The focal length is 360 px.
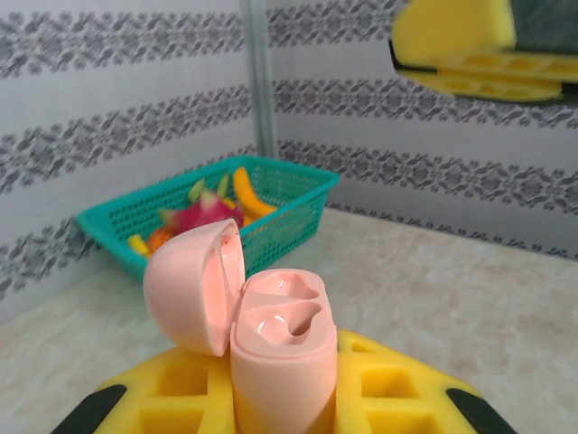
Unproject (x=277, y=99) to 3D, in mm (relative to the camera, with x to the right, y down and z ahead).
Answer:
(-12, -268, 787)

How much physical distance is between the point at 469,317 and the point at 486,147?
309 mm

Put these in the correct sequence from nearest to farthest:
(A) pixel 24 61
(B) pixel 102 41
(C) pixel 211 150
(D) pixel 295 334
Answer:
1. (D) pixel 295 334
2. (A) pixel 24 61
3. (B) pixel 102 41
4. (C) pixel 211 150

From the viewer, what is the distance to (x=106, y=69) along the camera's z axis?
20.78 inches

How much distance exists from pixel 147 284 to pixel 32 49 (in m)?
0.534

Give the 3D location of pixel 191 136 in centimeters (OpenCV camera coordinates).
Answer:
(-17.6, -16.1, 68.1)

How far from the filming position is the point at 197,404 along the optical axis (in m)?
0.058

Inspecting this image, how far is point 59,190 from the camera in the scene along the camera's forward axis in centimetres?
50.8

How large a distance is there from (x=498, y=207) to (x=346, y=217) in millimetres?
263

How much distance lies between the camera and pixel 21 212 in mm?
475

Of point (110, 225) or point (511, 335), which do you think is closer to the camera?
point (511, 335)

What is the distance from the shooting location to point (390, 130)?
66.9 centimetres

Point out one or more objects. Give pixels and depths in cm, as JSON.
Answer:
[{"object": "pink case", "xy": [275, 353], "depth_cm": 5.9}]

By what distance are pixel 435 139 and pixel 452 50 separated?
571mm

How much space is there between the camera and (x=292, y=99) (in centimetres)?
76.8

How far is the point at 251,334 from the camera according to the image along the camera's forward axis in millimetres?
65

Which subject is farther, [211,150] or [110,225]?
[211,150]

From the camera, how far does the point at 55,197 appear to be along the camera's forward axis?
0.506 metres
